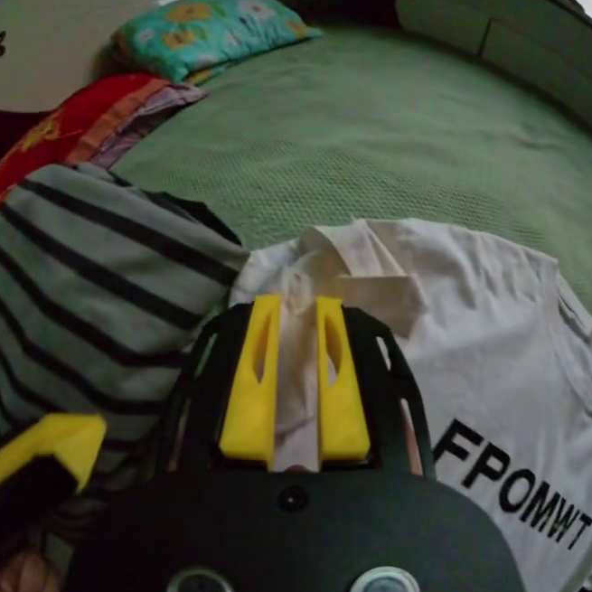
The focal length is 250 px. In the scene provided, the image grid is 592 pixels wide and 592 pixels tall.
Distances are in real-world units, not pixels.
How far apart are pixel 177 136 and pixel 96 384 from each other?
1.572 ft

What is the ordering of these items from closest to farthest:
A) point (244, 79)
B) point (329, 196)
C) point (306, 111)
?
point (329, 196), point (306, 111), point (244, 79)

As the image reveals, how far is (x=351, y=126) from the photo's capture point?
36.6 cm

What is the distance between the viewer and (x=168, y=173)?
0.371 m

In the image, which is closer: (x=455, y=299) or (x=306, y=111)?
(x=455, y=299)

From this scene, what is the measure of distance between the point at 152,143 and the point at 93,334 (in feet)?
1.574

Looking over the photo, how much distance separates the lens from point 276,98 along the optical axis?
437 millimetres

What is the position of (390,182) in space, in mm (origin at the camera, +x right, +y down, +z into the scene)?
(124, -151, 304)

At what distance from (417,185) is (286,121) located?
0.255m

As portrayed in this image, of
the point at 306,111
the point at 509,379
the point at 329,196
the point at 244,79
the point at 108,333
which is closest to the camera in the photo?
the point at 108,333

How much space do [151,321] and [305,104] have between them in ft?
1.572

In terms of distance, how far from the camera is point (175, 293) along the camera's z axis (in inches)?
6.39

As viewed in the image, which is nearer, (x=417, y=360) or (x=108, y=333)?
(x=108, y=333)

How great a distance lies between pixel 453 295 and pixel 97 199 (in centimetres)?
33.9

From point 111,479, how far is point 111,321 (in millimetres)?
151

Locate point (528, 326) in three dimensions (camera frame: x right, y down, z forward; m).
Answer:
(0.258, 0.031, 0.209)

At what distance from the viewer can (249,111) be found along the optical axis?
424 millimetres

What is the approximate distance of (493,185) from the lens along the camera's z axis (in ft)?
0.970

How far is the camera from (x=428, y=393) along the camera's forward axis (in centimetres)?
20.2

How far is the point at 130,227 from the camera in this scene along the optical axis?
0.515 ft

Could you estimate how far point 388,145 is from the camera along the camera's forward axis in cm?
33.8

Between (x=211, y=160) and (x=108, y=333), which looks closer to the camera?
(x=108, y=333)

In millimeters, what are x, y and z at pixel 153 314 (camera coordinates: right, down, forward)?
(-96, 12, 156)
